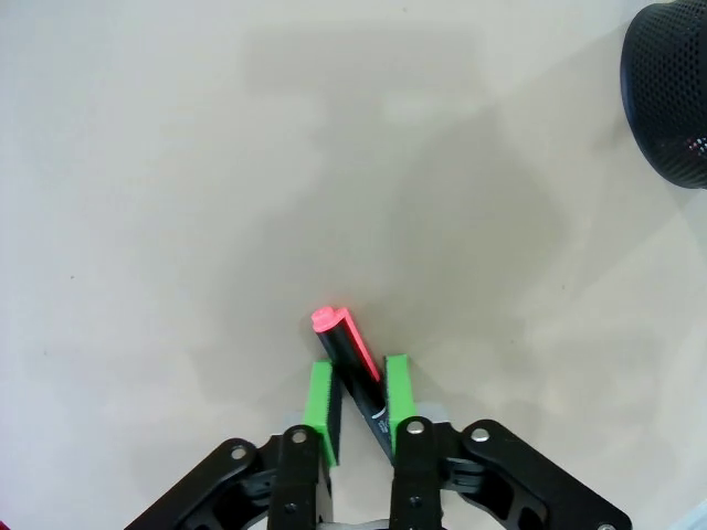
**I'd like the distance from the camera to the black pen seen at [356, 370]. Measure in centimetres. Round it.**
~15 cm

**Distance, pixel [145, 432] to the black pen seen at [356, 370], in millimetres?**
~124 mm

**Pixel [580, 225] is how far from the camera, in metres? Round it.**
~0.14 m

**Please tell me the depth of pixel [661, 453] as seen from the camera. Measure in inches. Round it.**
~7 in

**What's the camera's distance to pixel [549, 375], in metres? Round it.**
~0.16 m

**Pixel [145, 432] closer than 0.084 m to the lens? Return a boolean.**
false

